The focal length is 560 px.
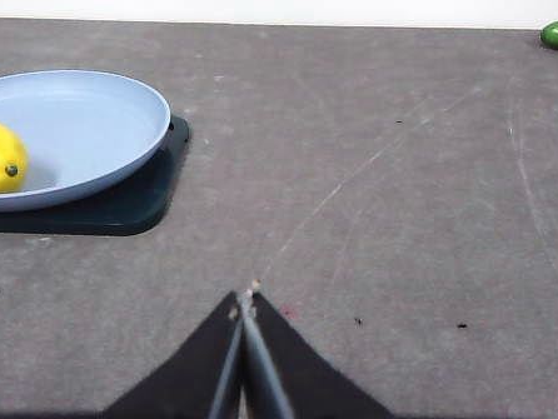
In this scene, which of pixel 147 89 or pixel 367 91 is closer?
pixel 147 89

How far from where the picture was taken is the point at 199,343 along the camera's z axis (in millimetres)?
101

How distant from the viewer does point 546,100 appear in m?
0.54

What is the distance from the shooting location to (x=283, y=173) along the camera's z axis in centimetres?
42.1

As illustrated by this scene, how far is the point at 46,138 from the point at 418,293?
298 mm

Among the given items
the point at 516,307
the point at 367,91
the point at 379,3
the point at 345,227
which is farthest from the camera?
the point at 379,3

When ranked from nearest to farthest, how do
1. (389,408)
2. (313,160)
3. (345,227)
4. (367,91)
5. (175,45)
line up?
(389,408)
(345,227)
(313,160)
(367,91)
(175,45)

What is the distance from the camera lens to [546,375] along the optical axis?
10.82 inches

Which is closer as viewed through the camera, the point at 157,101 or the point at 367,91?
the point at 157,101

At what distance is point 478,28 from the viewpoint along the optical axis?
0.74m

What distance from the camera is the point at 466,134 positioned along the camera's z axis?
0.48 metres

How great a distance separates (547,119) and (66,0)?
58.2 centimetres

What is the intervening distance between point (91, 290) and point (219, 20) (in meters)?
0.52

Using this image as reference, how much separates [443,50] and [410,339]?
0.46 metres

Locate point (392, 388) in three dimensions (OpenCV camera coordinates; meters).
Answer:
(0.052, 0.082, 0.265)

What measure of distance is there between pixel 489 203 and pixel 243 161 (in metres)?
0.18

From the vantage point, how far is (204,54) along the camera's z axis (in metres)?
0.63

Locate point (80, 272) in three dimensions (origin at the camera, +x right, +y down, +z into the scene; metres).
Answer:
(-0.115, 0.036, 0.322)

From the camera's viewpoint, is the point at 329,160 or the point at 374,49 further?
the point at 374,49

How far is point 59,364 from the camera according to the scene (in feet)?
0.88

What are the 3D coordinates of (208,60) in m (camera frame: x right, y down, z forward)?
(-0.078, -0.165, 0.615)

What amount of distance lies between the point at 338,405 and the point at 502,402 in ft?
0.68

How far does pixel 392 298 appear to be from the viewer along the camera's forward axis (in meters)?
0.31
